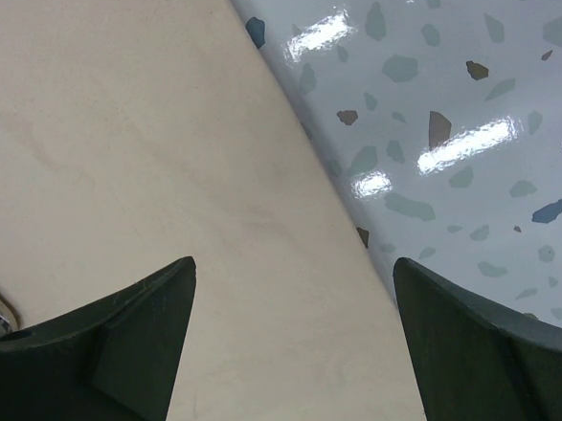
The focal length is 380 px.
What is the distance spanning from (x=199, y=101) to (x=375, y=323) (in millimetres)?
190

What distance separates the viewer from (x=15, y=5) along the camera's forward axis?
22.0 cm

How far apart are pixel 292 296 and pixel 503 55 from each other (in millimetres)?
192

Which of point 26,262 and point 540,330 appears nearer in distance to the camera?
point 540,330

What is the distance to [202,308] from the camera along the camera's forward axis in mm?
293

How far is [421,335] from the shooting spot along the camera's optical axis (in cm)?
11.4

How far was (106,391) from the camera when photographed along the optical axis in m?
0.08

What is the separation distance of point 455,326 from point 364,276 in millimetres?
162

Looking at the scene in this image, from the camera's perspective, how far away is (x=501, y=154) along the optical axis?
200 millimetres

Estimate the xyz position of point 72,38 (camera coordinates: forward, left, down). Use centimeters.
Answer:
(22.1, 11.9, -9.8)

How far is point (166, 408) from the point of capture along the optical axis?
4.57 inches

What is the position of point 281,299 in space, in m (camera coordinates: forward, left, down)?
(0.273, 0.000, 0.064)

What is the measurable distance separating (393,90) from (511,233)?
11.2 centimetres

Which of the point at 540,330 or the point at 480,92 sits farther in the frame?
the point at 480,92

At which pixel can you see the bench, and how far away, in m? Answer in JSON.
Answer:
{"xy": [462, 81], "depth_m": 0.189}

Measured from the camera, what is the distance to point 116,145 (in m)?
0.24

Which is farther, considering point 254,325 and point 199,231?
point 254,325

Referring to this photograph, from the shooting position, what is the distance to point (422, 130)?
203 millimetres
